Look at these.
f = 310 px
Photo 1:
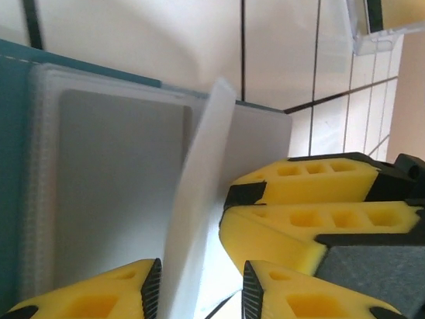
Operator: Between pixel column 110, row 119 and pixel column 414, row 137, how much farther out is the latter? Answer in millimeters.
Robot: around 509 millimeters
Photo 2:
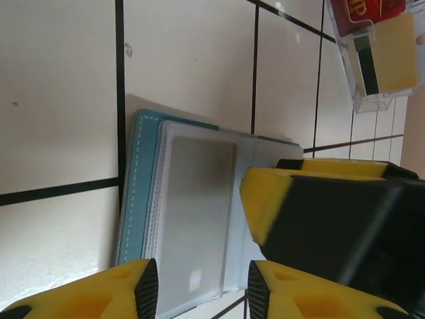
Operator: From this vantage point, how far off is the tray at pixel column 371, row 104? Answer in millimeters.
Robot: around 349 millimeters
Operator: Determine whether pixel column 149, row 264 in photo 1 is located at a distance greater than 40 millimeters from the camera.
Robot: yes
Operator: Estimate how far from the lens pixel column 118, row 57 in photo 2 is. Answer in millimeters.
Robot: around 126 millimeters
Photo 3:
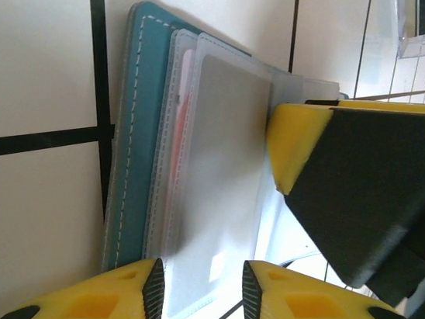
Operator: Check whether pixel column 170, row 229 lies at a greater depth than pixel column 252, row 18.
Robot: no
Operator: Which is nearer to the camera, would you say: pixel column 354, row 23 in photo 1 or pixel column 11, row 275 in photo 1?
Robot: pixel column 11, row 275 in photo 1
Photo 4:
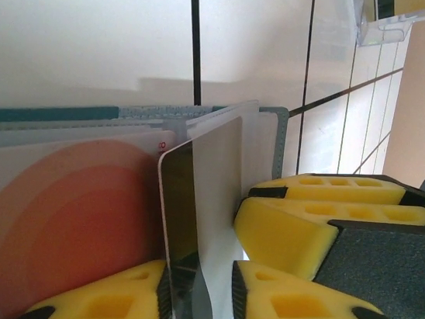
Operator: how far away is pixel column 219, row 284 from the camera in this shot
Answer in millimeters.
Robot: around 127 millimeters
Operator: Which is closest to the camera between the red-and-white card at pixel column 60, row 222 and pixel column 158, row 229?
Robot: the red-and-white card at pixel column 60, row 222
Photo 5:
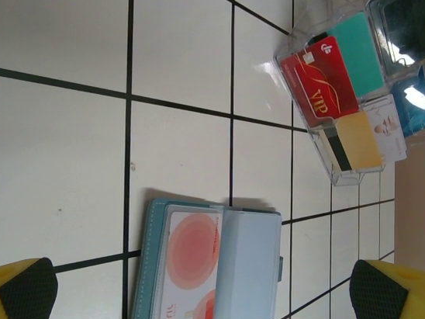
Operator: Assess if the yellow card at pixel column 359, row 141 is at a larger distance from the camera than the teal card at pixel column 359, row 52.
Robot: yes
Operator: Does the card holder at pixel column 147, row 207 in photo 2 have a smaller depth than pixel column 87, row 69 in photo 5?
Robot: yes
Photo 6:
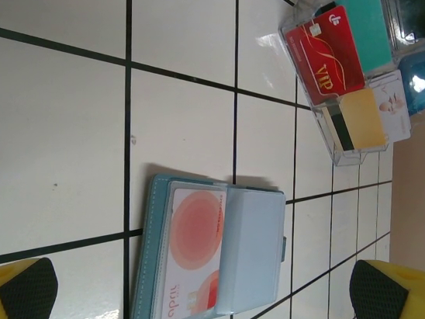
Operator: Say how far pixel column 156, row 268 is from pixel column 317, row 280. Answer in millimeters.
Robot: around 262 millimeters
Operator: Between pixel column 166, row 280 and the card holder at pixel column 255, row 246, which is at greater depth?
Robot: the card holder at pixel column 255, row 246
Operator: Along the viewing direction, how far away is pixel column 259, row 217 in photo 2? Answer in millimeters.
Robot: around 136 millimeters
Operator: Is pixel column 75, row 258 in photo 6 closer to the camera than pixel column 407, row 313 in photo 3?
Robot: no
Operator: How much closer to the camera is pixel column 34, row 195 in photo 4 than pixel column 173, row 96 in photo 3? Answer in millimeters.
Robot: 25 millimeters
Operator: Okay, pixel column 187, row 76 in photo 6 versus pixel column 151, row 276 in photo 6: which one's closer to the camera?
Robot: pixel column 151, row 276 in photo 6
